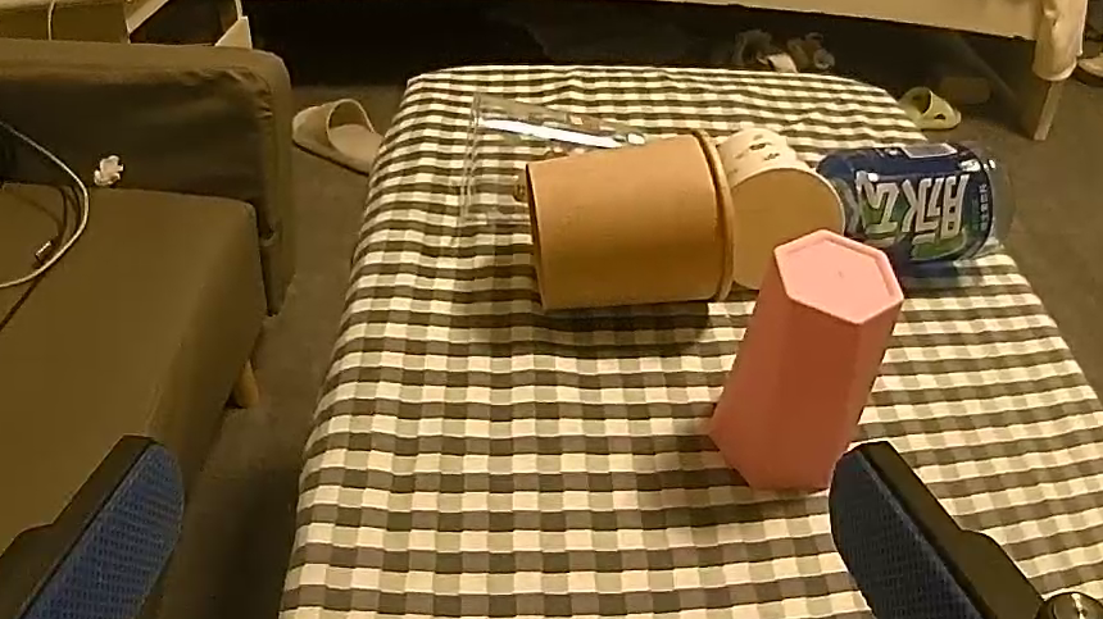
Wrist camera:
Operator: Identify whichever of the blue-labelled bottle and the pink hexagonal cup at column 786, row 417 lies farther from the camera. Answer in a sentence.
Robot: Between the pink hexagonal cup at column 786, row 417 and the blue-labelled bottle, the one that lies farther from the camera is the blue-labelled bottle.
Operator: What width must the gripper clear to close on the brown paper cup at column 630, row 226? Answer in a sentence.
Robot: The brown paper cup at column 630, row 226 measures 90 millimetres across.
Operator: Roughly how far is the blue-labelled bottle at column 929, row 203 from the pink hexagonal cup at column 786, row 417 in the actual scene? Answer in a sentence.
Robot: The segment joining the blue-labelled bottle at column 929, row 203 and the pink hexagonal cup at column 786, row 417 has a length of 175 millimetres.
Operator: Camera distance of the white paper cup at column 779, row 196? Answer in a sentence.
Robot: The z-distance from the camera to the white paper cup at column 779, row 196 is 381 millimetres.
